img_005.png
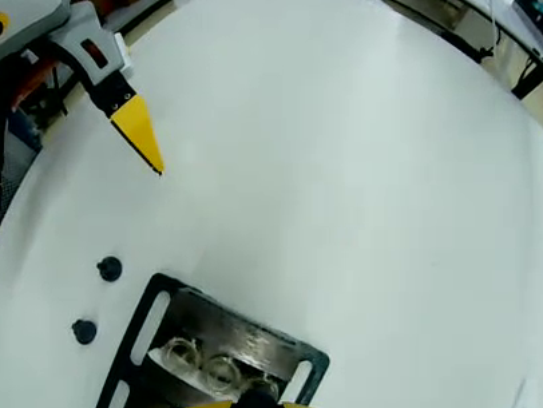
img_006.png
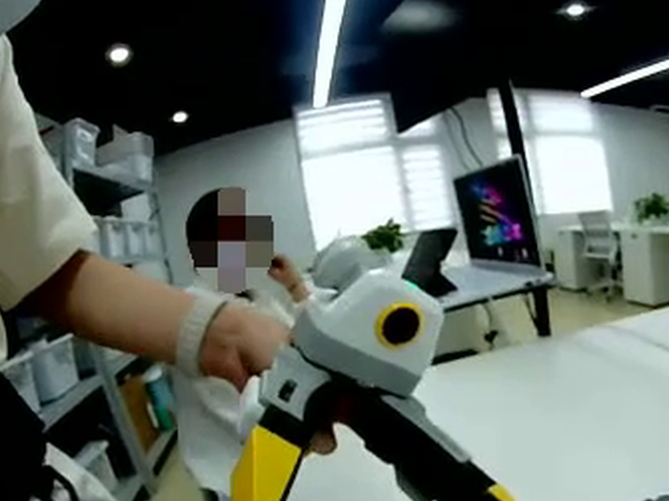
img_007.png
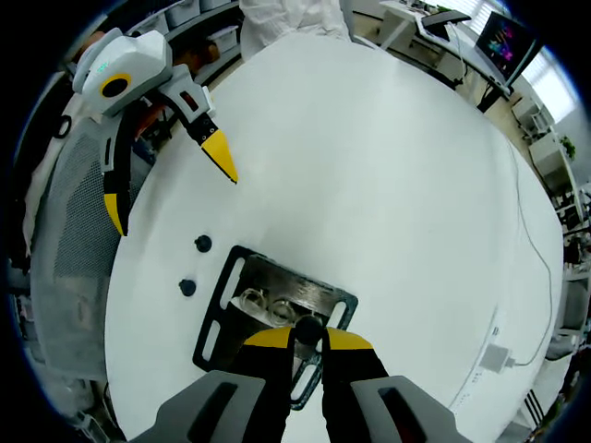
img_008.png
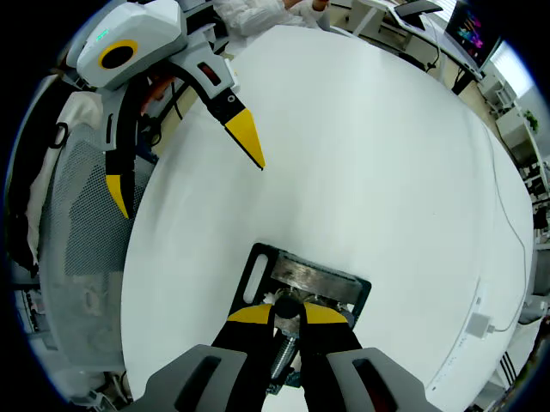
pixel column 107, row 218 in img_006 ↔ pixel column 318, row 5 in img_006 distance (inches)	83
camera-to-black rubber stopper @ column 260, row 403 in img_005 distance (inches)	4
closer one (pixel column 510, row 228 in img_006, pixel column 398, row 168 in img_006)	pixel column 510, row 228 in img_006
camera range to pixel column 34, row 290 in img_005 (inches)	6
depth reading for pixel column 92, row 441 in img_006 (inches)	65
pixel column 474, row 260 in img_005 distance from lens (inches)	8
